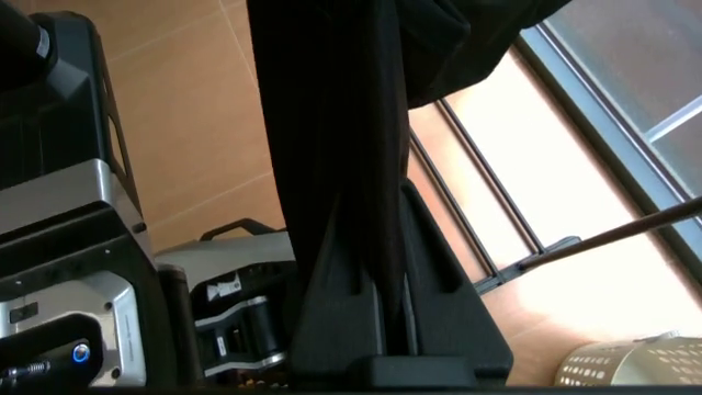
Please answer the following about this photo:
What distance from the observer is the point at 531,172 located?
1.11m

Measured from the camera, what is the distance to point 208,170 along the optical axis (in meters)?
1.19

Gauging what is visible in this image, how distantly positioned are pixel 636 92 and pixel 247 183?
1269 mm

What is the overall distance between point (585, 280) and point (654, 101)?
595 mm

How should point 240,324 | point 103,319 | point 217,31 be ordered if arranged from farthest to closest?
1. point 217,31
2. point 240,324
3. point 103,319

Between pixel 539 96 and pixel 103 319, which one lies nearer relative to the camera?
pixel 103 319

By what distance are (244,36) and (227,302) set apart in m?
0.98

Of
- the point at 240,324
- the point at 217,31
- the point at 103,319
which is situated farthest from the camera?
the point at 217,31

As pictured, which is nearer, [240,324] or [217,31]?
[240,324]

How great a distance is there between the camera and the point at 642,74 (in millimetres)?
1072

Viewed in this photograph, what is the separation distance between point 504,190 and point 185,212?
1.02m

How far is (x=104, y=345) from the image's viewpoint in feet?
1.06

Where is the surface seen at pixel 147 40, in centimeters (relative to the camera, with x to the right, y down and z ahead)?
(-78.1, -61.4, 136.9)

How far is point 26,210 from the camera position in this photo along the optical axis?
0.35 metres

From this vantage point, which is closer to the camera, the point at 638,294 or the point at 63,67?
the point at 63,67

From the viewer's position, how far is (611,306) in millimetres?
980

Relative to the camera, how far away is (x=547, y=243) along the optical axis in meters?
1.05

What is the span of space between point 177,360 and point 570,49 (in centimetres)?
143.1

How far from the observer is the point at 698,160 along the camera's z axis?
1.03 meters

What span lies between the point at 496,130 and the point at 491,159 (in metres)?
0.11

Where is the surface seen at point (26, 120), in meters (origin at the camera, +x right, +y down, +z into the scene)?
(-0.349, -0.084, 0.380)

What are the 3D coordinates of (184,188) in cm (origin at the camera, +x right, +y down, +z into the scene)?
(-54.7, -3.2, 118.7)

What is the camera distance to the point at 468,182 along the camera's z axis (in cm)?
113.0
